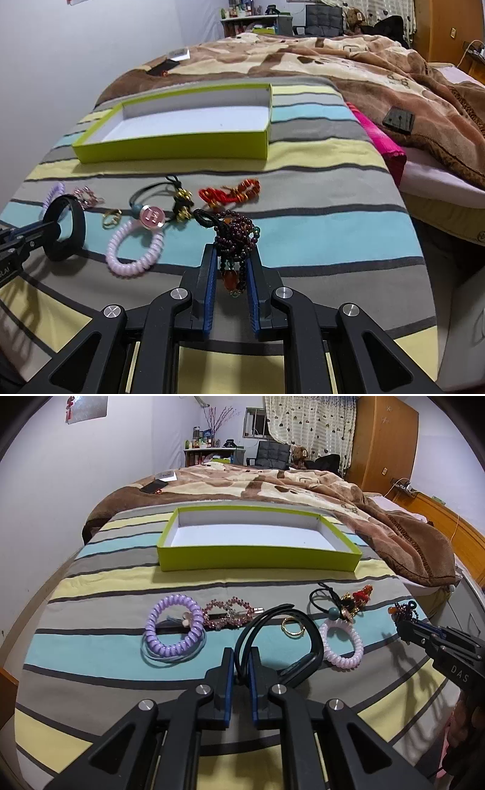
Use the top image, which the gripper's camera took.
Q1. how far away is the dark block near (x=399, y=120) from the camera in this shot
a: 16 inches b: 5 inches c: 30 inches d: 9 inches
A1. a

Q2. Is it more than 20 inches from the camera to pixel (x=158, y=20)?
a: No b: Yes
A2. b

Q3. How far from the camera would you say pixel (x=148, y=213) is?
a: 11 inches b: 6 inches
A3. b

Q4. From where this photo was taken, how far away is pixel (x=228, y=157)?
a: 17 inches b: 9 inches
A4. b

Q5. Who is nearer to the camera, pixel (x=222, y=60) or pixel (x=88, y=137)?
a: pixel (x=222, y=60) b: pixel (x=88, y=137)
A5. b

